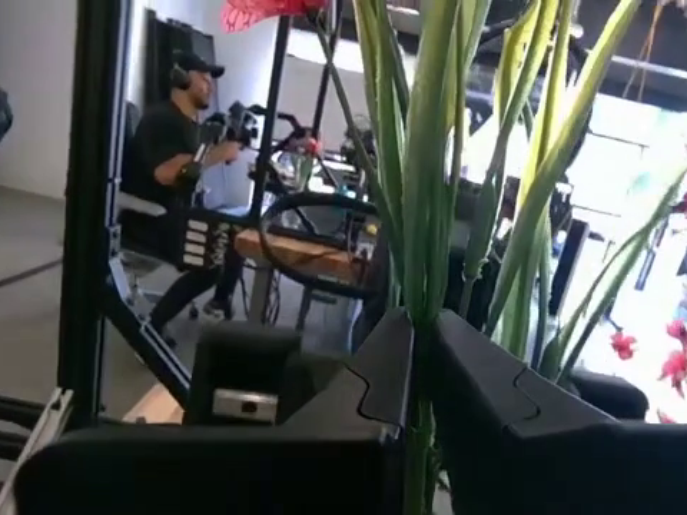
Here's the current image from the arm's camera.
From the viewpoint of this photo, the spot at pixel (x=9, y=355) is 2.14 metres away.
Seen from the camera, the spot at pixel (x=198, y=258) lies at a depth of 1.75 metres.
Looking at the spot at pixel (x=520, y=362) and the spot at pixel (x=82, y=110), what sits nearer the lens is the spot at pixel (x=520, y=362).
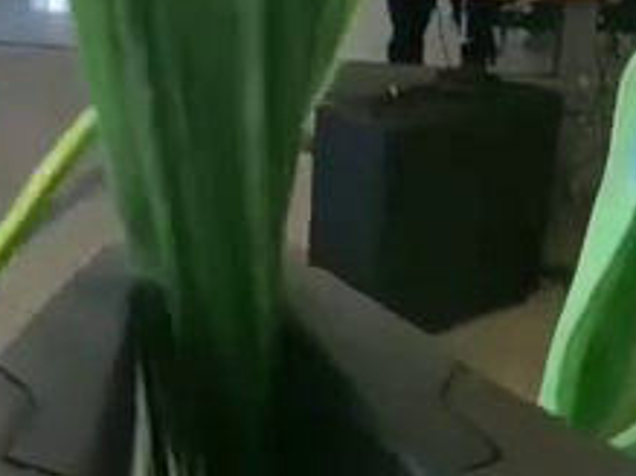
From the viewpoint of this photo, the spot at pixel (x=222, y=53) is 0.09 metres away.
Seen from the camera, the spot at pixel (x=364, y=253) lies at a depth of 2.30 metres.
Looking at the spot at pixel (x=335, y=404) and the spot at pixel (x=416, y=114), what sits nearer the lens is the spot at pixel (x=335, y=404).
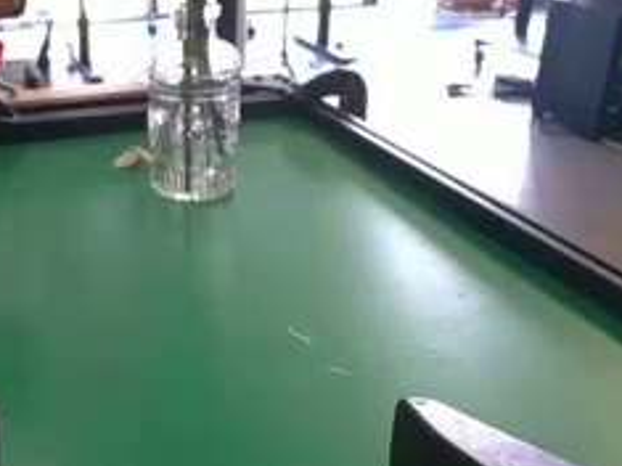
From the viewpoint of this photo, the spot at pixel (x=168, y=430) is 0.36 metres away.
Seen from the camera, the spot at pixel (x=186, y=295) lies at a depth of 0.47 metres.
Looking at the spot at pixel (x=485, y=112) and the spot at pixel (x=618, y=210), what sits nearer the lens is the spot at pixel (x=618, y=210).
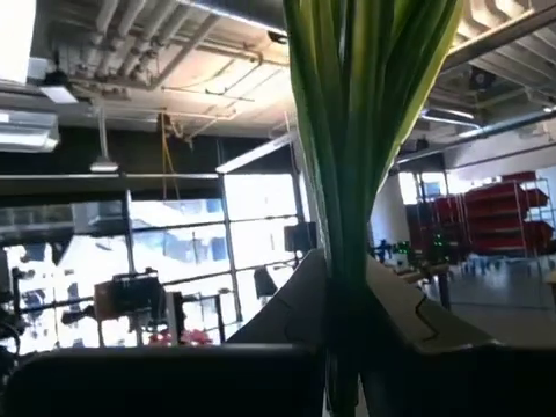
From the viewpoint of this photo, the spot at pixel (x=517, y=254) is 4.54 metres away.
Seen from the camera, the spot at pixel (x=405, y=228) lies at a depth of 4.77 metres.
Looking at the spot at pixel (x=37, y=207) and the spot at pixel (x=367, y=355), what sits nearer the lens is the spot at pixel (x=367, y=355).
